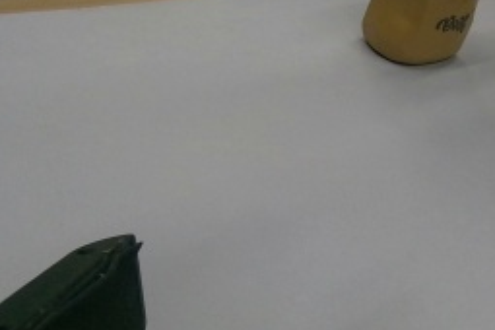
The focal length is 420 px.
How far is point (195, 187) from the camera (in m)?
0.21
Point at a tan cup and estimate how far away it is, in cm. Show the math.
Pixel: (418, 20)
Endpoints: (363, 27), (470, 27)
Apparent size = 470 - 363 = 107 px
True size: about 8.1 cm
Distance = focal length * true size / apparent size = 420 * 8.1 / 107 = 31.8 cm
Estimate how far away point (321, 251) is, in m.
0.19
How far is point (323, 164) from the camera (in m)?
0.23
